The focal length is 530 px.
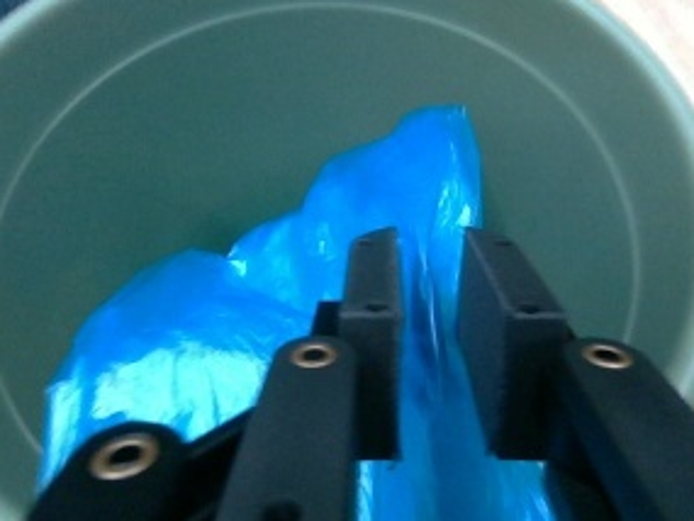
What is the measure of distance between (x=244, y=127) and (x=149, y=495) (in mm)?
177

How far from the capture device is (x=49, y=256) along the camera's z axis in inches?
6.89

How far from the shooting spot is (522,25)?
0.564 ft

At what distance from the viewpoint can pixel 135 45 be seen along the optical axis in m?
0.179

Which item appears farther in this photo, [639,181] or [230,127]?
[230,127]

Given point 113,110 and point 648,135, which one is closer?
point 648,135

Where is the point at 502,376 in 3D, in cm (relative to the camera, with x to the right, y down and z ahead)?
(2.2, 1.7, 7.5)

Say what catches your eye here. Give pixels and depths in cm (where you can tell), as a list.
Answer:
- blue bag (176, 334)
- bin (166, 115): 19.6 cm

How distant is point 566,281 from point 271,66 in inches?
5.25

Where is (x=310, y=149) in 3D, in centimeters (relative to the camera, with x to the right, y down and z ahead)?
(-1.5, -4.6, 22.0)

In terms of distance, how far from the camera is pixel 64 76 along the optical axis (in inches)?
6.73

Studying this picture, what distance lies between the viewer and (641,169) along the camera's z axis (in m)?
0.157

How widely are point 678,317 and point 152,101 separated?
0.586 feet

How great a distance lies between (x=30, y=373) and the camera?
15.4cm

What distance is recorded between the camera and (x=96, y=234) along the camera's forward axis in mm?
192

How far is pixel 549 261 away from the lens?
0.623 feet
